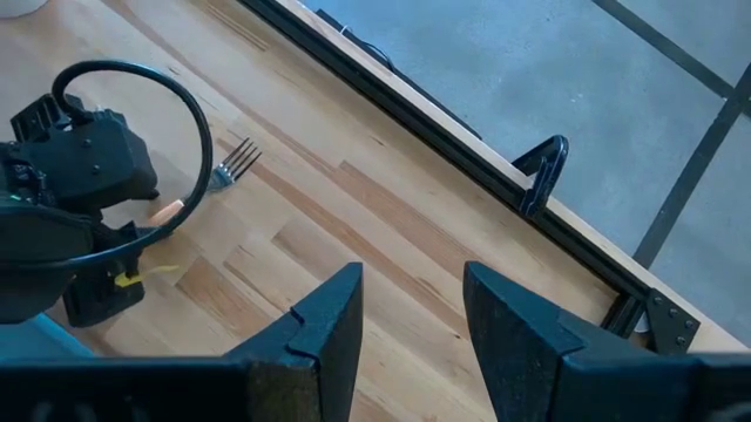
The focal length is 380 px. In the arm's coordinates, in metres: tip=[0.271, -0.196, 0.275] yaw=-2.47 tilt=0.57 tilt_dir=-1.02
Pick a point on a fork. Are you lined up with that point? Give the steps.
Fork: at (228, 171)
Going straight down, the gripper lands at: (371, 287)
Error right in the picture: about -0.150 m
Error up in the picture: about 0.117 m
Picture right, in the arm's axes = (cos(yaw), sin(yaw)) = (cos(-2.47), sin(-2.47)) = (-0.783, -0.622)
Picture up, in the arm's axes = (-sin(yaw), cos(yaw)) = (0.622, -0.783)
Move = error right * picture right + error up * picture up = -0.150 * (-0.783, -0.622) + 0.117 * (0.622, -0.783) = (0.190, 0.002) m
New position = tip + move = (0.271, -0.196) + (0.190, 0.002) = (0.461, -0.194) m
Length of the move = sqrt(0.190^2 + 0.002^2) = 0.190 m
Lined up (within 0.02 m)? 0.190 >= 0.02, so no
